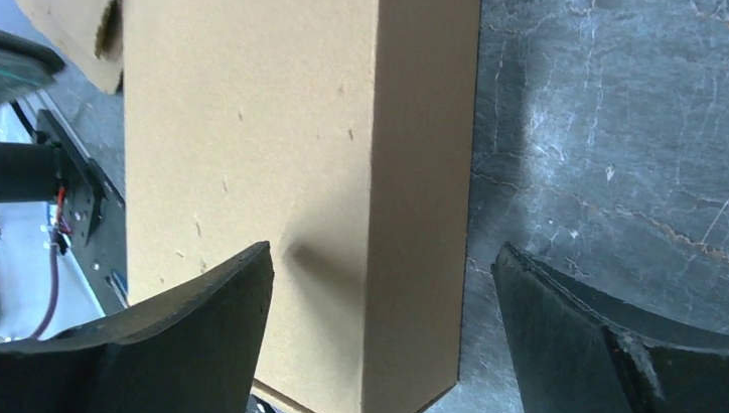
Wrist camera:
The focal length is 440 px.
Looking through the camera, the spot at pixel 715,95 is about 12.2 centimeters away.
From the lens, the spot at pixel 155,354 is about 7.6 centimeters away.
Straight-line distance, the spot at pixel 718,208 to the spot at pixel 188,380: 14.8 centimeters.
